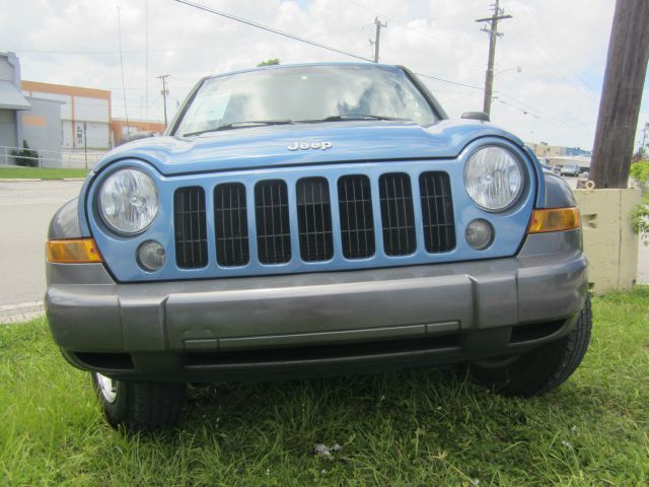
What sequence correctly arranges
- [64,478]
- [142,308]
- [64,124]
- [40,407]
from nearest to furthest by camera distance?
1. [142,308]
2. [64,478]
3. [40,407]
4. [64,124]

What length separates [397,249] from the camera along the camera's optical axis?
1873mm

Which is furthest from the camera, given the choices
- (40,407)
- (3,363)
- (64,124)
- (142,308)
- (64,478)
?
(64,124)

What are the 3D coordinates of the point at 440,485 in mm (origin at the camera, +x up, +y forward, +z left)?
(-840, 1899, -403)

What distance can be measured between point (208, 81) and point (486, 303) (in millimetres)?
2569

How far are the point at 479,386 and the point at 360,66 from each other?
2.06 m

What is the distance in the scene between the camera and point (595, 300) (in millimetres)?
4406

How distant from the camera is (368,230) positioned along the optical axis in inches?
73.4

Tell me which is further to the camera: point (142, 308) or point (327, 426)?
point (327, 426)

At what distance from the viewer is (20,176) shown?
22.6 m

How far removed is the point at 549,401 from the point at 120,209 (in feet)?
6.59

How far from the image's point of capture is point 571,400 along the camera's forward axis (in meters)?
2.50

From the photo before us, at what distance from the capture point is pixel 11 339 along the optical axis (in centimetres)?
351

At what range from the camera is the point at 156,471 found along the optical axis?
80.4 inches

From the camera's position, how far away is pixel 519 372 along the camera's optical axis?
244 cm

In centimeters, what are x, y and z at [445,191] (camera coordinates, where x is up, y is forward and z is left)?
(18, 189, -42)

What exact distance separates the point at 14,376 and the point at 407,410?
6.73ft

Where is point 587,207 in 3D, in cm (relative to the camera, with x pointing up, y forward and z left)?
(31, 470, -226)

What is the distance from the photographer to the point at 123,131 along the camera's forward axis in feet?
207

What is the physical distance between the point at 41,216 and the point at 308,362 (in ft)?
32.1

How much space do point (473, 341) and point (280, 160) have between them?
2.89 feet

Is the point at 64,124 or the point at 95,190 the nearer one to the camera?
the point at 95,190

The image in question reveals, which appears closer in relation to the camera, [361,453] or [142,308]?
[142,308]
